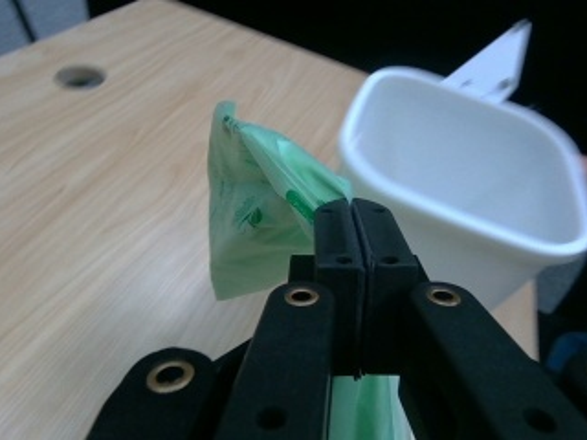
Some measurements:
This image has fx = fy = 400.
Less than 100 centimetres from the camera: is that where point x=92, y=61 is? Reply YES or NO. YES
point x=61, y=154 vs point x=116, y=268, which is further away Point x=61, y=154, I'd say.
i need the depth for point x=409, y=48 Point x=409, y=48 sits about 100.5 centimetres away.
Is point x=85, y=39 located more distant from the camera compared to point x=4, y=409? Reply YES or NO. YES
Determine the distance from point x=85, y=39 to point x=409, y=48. About 77.9 centimetres, straight-line.
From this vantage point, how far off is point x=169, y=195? Roughly 35.4 centimetres.
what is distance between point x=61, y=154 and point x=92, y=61 Roughly 17.0 centimetres in a straight line.
